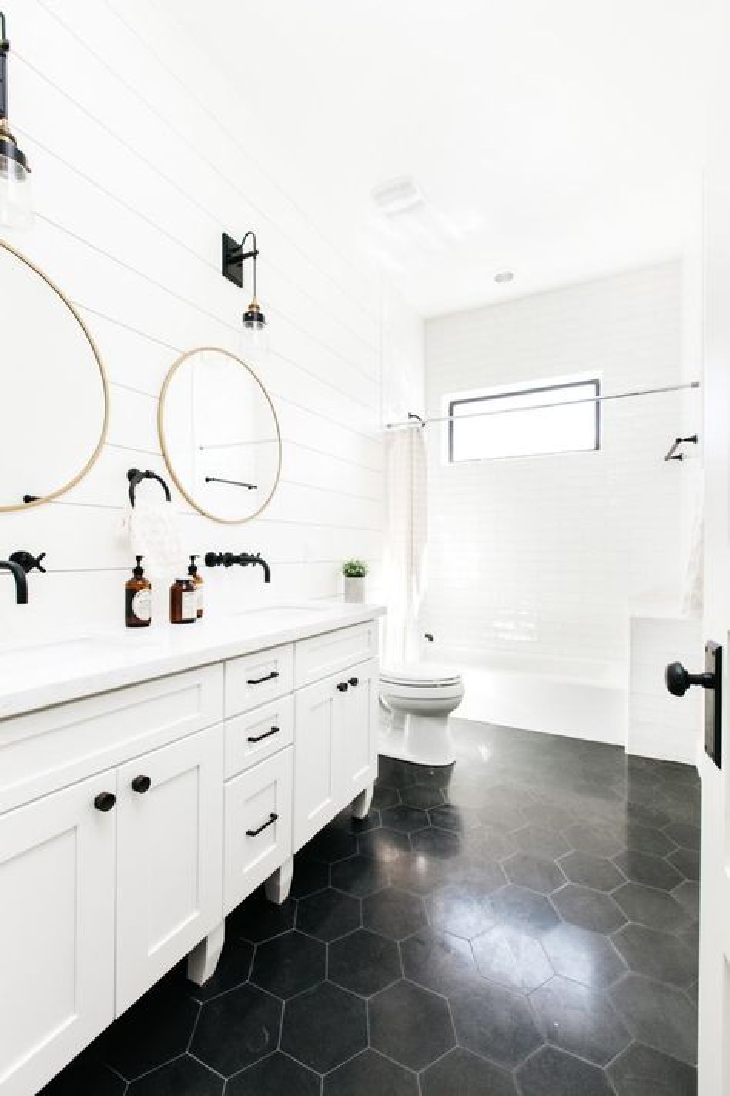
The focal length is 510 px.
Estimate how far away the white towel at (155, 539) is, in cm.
154.1
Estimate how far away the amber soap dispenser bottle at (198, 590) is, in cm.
170.8
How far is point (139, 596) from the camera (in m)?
1.513
